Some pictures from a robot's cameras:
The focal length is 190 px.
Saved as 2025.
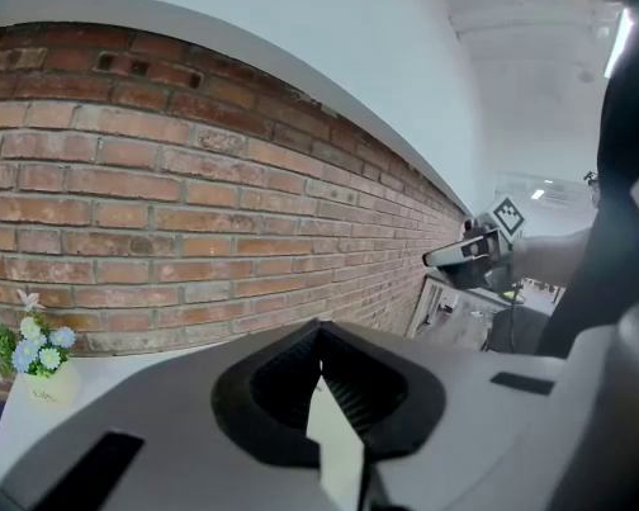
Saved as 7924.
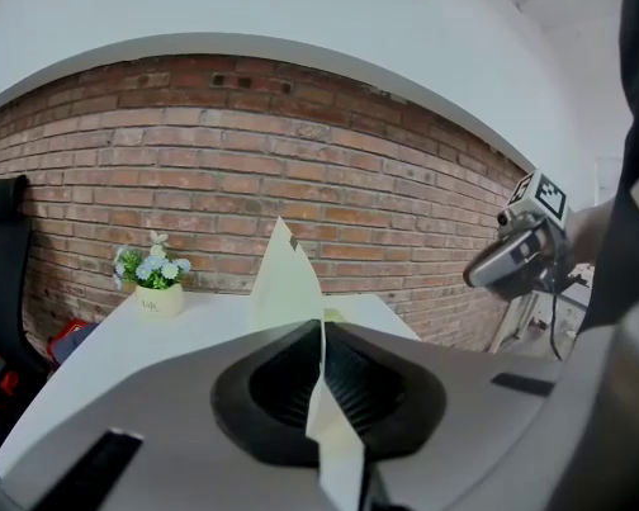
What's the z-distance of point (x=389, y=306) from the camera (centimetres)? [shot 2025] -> Roughly 121.4 centimeters.
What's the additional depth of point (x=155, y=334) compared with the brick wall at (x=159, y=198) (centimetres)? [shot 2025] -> It's 6.5 centimeters deeper.
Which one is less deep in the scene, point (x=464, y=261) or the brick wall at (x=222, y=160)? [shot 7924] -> Pretty sure it's the brick wall at (x=222, y=160).
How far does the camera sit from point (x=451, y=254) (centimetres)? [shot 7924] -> Estimated at 77.3 centimeters.
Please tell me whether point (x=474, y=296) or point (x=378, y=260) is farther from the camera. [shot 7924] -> Point (x=474, y=296) is farther.
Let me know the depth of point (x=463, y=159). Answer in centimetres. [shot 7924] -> Somewhere near 63.8 centimeters.
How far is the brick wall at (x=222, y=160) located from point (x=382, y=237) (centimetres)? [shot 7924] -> Somewhere around 55.9 centimeters.
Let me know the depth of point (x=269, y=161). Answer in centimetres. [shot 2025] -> That's 42.6 centimeters.
